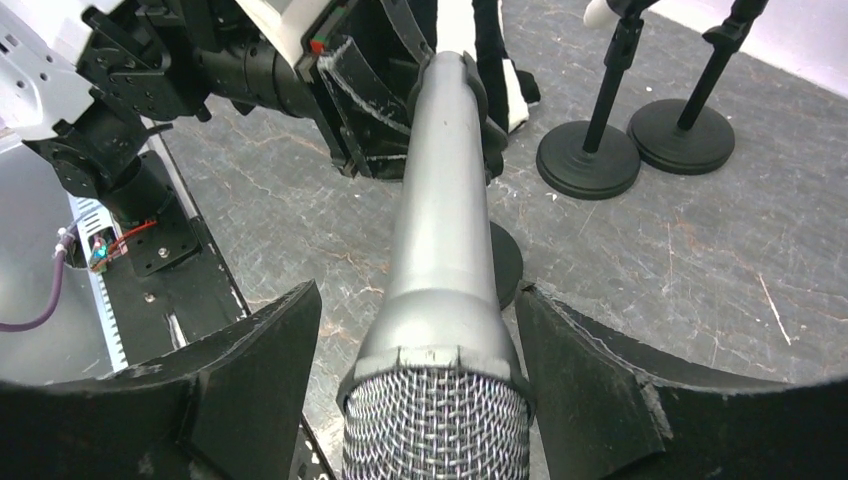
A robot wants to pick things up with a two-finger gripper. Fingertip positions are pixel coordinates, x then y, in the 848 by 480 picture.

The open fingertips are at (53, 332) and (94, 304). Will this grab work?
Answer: No

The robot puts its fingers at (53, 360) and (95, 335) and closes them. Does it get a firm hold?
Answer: No

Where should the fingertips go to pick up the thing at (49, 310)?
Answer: [[45, 299], [82, 274]]

